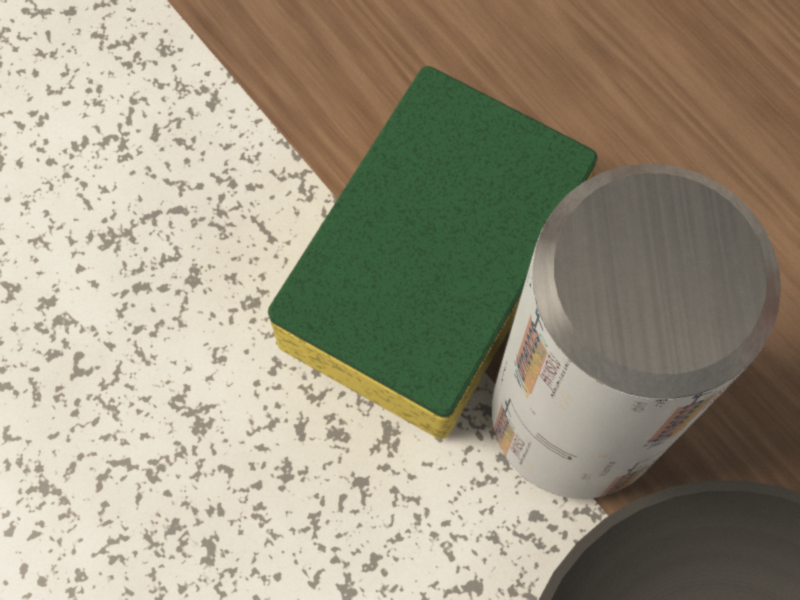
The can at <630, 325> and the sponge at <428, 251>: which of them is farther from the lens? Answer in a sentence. Checking the can at <630, 325> against the sponge at <428, 251>, the farther from the camera turns out to be the sponge.
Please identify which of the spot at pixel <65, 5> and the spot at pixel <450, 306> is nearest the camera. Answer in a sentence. The nearer to the camera, of the spot at pixel <65, 5> and the spot at pixel <450, 306>, is the spot at pixel <450, 306>.
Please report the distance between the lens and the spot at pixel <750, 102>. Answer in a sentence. The depth at the spot at pixel <750, 102> is 43.5 centimetres.
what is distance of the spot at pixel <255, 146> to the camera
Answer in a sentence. The spot at pixel <255, 146> is at a depth of 43.0 centimetres.
